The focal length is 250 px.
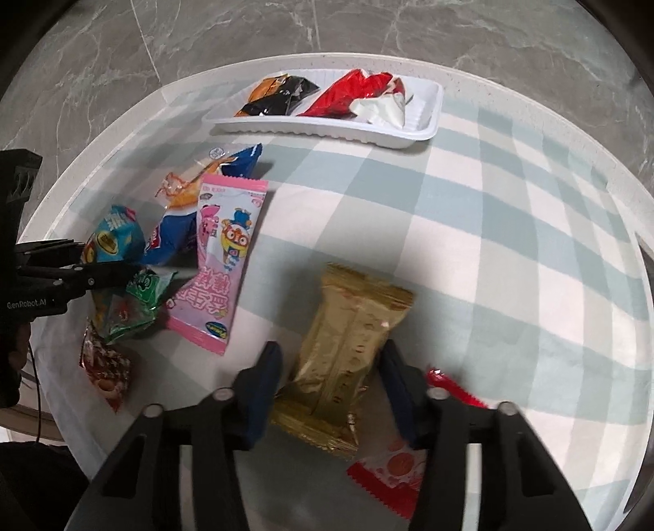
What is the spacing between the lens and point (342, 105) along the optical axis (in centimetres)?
21.2

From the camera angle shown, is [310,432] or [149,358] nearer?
[310,432]

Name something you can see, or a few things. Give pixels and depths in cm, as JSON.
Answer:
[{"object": "checked cloth", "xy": [510, 228], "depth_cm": 15.3}, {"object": "red-white packet", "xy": [392, 466], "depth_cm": 8.8}, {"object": "gold wrapped bar", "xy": [351, 347], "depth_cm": 10.3}]

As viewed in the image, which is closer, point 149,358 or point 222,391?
point 222,391

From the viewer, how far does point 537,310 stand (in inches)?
4.80

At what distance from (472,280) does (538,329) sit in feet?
0.191

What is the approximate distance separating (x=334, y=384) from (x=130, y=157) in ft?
1.557

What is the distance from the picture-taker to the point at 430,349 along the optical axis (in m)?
0.123

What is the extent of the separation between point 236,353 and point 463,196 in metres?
0.199

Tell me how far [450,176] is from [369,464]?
8.49 inches

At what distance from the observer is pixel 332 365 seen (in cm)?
10.1

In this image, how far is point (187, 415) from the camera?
6.7 cm

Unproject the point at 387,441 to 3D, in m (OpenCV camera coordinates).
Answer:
(0.029, 0.077, 0.100)

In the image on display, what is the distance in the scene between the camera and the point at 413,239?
15.6cm

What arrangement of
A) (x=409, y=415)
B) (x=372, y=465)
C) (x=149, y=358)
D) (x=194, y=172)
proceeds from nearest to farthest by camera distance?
(x=409, y=415) → (x=372, y=465) → (x=149, y=358) → (x=194, y=172)

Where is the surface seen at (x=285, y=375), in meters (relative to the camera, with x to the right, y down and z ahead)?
(-0.022, 0.049, 0.124)

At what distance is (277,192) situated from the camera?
189mm

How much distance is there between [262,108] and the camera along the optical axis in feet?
0.755
